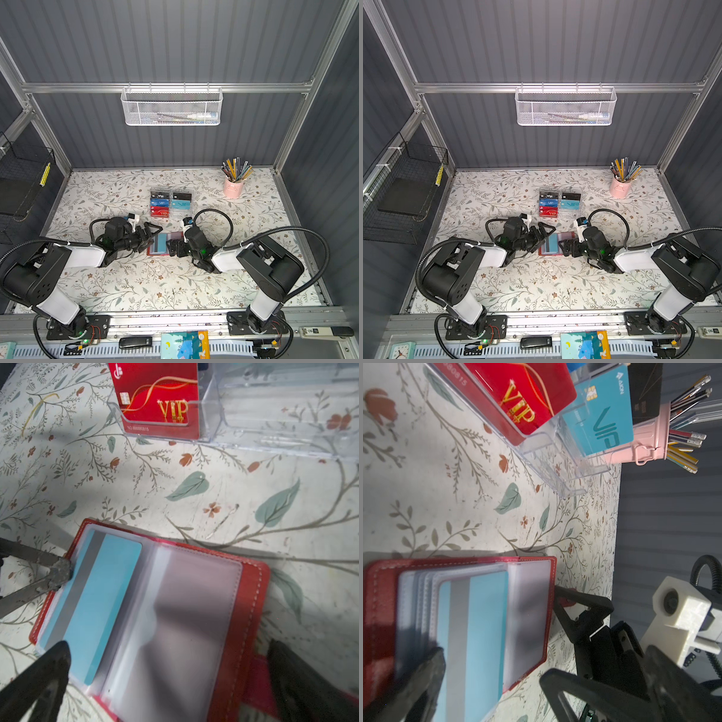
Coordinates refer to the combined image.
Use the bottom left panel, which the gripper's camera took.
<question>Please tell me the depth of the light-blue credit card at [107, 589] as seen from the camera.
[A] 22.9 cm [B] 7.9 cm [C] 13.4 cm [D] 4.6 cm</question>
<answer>C</answer>
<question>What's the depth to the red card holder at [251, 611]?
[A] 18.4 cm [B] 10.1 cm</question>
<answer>B</answer>
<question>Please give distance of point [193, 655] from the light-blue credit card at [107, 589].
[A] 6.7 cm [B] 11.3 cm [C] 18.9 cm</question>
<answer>A</answer>
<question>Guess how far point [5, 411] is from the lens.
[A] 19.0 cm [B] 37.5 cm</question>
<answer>B</answer>
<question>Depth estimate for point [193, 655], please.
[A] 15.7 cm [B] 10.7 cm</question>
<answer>B</answer>
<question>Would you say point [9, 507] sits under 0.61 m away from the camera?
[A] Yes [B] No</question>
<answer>A</answer>
